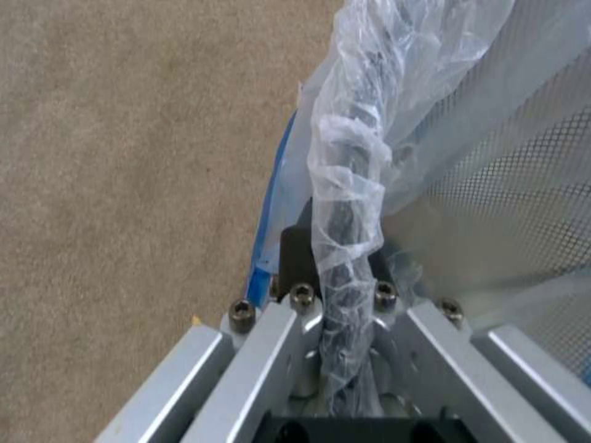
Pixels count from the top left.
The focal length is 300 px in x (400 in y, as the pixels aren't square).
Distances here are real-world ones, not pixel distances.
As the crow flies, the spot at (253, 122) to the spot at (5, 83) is 31 cm.
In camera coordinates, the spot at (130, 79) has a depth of 41 cm.
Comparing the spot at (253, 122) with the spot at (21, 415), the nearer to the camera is the spot at (21, 415).
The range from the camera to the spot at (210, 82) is 44 cm.
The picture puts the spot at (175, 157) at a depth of 40 cm.
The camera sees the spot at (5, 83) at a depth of 37 cm.
